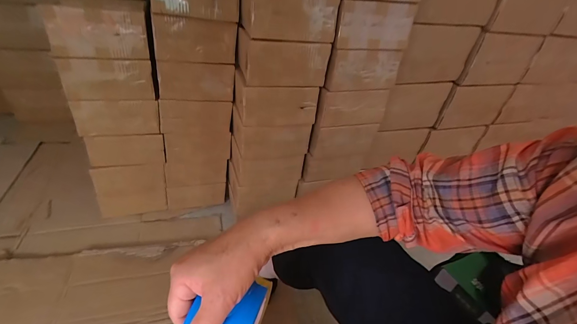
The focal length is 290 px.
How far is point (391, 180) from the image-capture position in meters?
0.321

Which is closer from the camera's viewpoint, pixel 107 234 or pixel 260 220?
pixel 260 220

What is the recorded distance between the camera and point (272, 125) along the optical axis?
27.79 inches

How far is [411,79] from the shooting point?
0.824 metres

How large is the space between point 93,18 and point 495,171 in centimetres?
73.0

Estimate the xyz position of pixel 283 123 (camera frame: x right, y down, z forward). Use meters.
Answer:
(-0.013, -0.096, 0.710)

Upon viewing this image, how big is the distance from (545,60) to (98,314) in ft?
5.045

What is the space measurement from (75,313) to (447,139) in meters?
1.227

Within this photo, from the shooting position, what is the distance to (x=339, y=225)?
0.306m

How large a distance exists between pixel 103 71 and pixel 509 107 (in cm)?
132.5

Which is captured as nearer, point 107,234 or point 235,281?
point 235,281

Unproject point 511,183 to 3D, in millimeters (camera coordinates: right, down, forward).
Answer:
(192, 19, 247)

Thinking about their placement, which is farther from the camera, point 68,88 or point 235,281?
point 68,88

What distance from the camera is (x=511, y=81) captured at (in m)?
1.020

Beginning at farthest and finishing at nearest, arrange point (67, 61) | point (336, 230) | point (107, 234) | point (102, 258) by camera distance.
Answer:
point (107, 234) > point (102, 258) > point (67, 61) > point (336, 230)

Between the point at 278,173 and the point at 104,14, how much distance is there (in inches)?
20.79

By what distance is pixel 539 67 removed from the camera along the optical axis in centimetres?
101.4

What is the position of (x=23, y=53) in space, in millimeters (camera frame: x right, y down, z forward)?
(-1020, -416, 1103)

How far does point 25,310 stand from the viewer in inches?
25.00

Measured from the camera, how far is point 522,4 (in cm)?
85.1

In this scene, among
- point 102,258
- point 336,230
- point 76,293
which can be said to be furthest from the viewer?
point 102,258

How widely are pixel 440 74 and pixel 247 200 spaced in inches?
27.42

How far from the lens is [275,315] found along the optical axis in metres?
0.654
